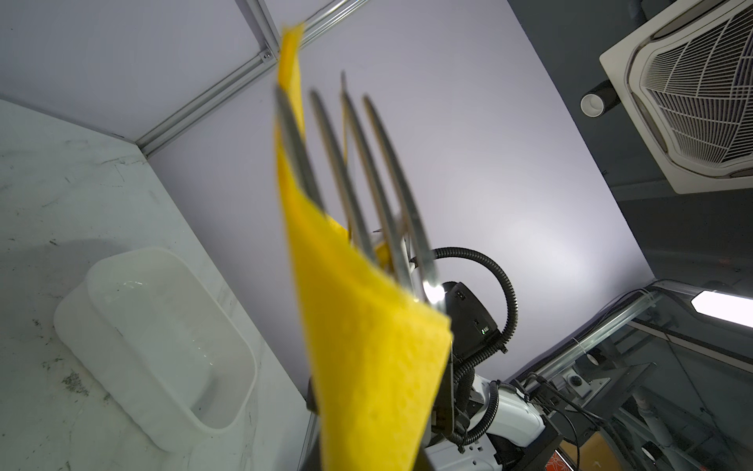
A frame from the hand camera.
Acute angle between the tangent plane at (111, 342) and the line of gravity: 11°
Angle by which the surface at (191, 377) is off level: 4°
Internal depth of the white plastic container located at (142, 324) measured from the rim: 2.6 inches
